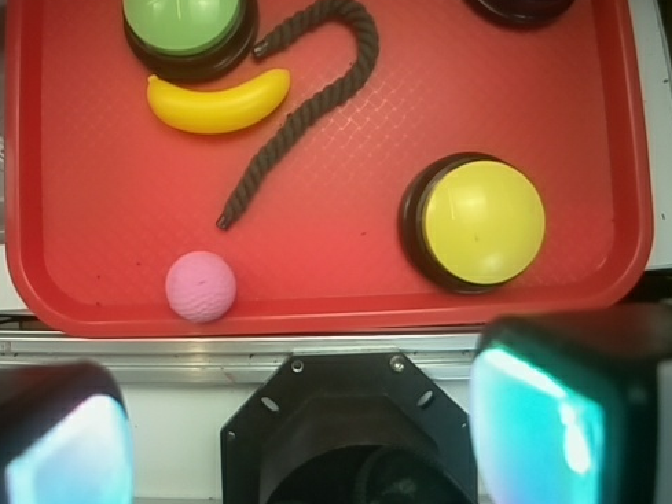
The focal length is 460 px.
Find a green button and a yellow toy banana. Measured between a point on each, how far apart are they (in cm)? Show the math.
Green button: at (184, 6), depth ≈ 27.1 cm
Yellow toy banana: at (219, 105), depth ≈ 28.8 cm
Offset across the image ≈ 6.0 cm
Depth offset = 28.8 - 27.1 = 1.7 cm
Distance = √(offset across the image² + depth offset²) = √(6.0² + 1.7²) = 6.2 cm
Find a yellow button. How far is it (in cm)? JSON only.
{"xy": [478, 221], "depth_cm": 26.2}
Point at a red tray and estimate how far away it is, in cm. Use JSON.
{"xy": [51, 234], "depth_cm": 30.2}
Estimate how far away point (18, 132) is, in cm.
29.4
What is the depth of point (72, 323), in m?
0.286
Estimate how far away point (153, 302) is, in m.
0.299
